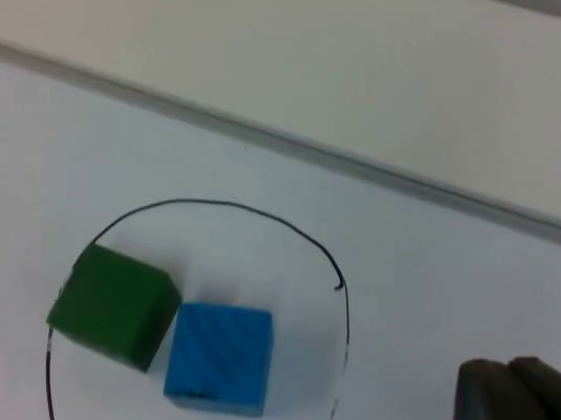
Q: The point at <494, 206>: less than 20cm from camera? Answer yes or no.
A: no
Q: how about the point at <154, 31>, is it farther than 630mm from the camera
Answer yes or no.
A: no
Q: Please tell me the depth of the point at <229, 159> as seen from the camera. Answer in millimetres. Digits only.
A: 419
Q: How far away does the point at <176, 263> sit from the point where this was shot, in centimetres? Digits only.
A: 38.8
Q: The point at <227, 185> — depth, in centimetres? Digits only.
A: 41.1
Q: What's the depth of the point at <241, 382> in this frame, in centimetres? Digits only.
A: 30.7
